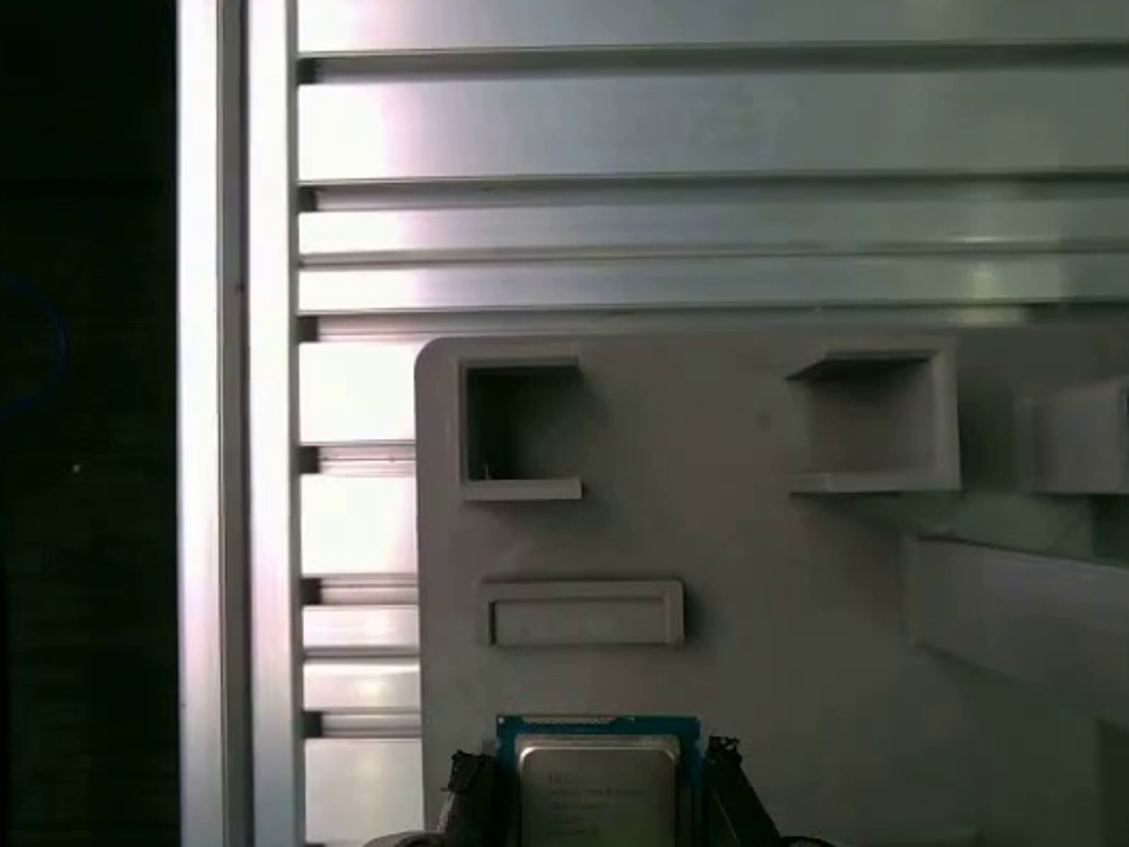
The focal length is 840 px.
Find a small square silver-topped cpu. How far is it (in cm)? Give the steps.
Location: (599, 792)
Opposite edges: (520, 824), (675, 824)
Span in the image = 675 - 520 = 155 px
Actual span: about 2.8 cm
Distance from the camera = focal length * actual span / span in the image = 840 * 2.8 / 155 = 15.2 cm
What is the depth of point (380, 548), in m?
0.25
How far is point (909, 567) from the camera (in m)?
0.24
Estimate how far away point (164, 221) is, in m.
1.11
